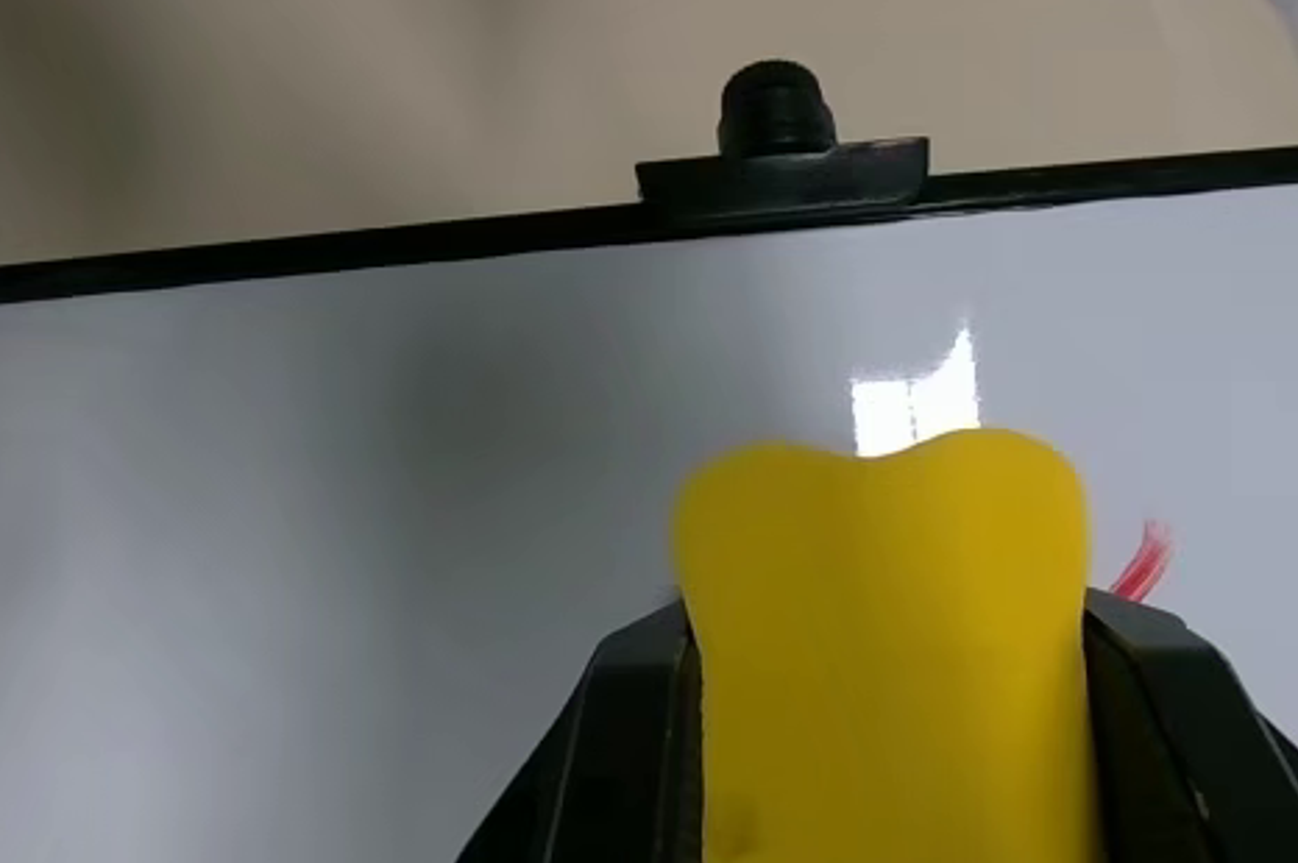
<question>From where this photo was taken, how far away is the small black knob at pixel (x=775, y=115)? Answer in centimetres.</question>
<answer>around 11.5 cm</answer>
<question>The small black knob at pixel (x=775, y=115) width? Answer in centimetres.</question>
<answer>around 1.1 cm</answer>
